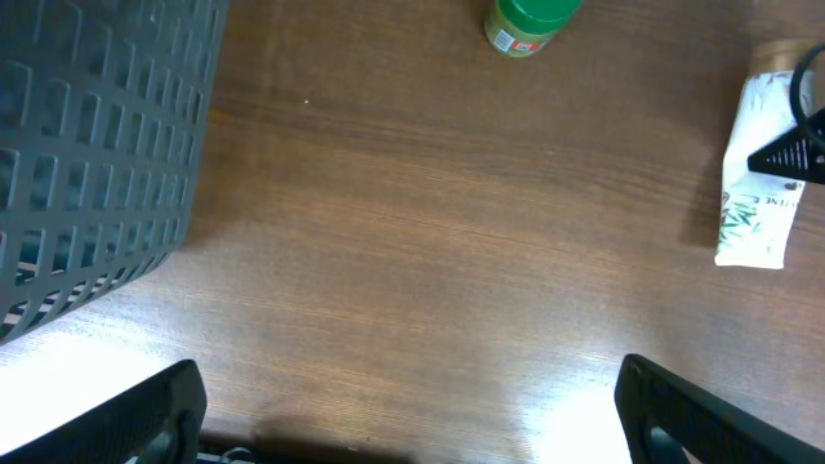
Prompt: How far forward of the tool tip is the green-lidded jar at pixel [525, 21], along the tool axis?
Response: 31.6 centimetres

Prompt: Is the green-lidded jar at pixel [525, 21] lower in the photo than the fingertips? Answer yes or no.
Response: no

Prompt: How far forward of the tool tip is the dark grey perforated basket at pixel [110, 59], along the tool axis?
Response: 17.7 centimetres

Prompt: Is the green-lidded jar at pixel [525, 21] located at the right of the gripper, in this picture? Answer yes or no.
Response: yes

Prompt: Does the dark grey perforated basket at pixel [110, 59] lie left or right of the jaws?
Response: left

